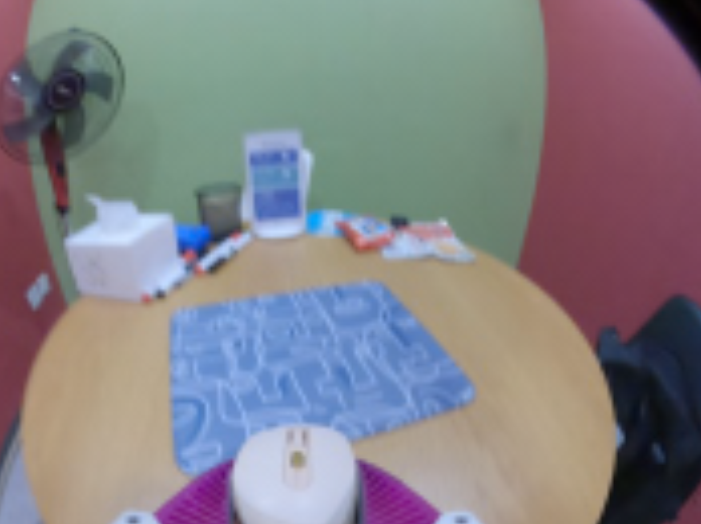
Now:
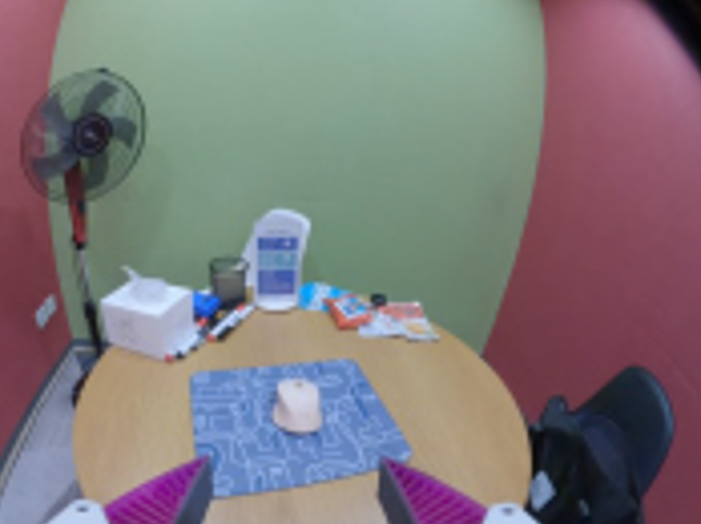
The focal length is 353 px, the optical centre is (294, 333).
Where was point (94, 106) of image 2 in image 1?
[66, 64]
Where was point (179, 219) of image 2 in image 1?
[170, 174]
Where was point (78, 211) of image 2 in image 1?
[58, 173]
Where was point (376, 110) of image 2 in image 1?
[371, 43]
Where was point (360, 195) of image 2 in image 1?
[364, 130]
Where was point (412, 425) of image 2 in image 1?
[468, 354]
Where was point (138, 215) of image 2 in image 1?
[127, 176]
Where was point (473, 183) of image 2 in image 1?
[482, 114]
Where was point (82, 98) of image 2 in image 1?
[53, 58]
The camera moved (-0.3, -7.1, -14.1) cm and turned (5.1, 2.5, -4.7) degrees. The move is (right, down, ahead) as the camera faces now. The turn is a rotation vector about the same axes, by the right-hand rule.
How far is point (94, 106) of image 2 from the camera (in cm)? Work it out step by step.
In image 1: (66, 64)
Lens distortion: too large to triangulate
Depth by eye ≈ 76.5 cm
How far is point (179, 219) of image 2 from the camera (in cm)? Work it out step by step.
In image 1: (170, 174)
Lens distortion: too large to triangulate
Depth by eye ≈ 144.4 cm
